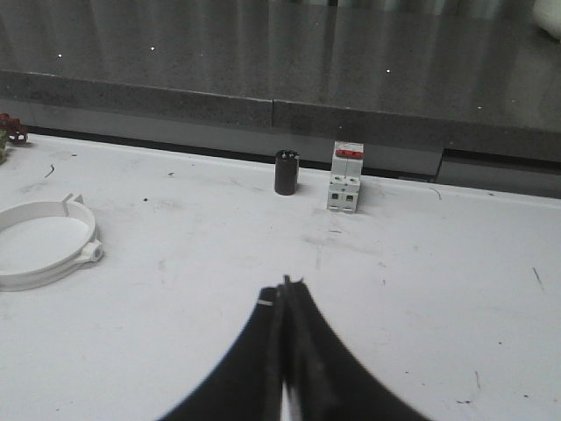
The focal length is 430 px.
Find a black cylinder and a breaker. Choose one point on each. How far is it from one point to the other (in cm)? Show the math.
Black cylinder: at (287, 160), depth: about 52.1 cm
Breaker: at (345, 168), depth: about 50.3 cm
Gap across the image: about 6.9 cm
Depth gap = 52.1 - 50.3 = 1.8 cm
Total distance = sqrt(gap across the image^2 + depth gap^2) = sqrt(6.9^2 + 1.8^2) = 7.1 cm
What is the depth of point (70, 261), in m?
0.417
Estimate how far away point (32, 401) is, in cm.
31.4
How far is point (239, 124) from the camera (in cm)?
58.1
